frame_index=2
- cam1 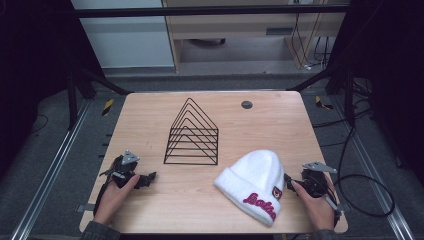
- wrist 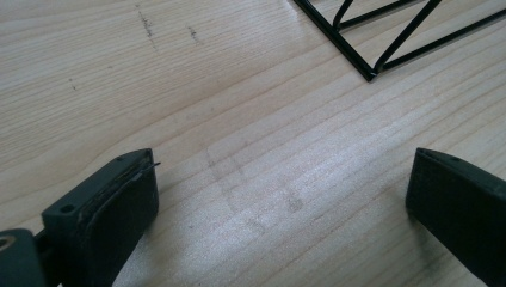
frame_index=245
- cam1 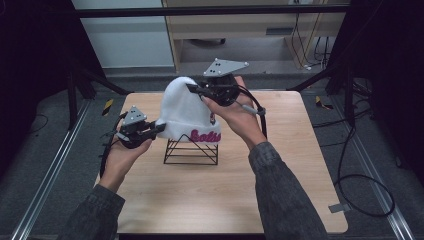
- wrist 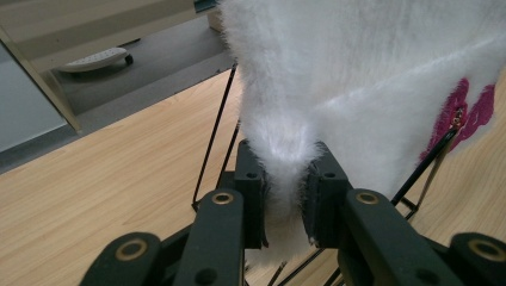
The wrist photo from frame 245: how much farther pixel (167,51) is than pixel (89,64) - 27 centimetres
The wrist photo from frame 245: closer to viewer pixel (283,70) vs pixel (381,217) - pixel (381,217)
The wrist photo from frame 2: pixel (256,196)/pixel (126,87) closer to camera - pixel (256,196)
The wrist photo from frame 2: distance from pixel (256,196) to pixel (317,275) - 3 centimetres
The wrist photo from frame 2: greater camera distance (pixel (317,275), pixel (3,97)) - pixel (3,97)
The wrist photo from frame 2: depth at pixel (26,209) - 10 centimetres
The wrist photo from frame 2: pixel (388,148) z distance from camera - 11 centimetres
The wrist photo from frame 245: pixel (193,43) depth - 186 centimetres
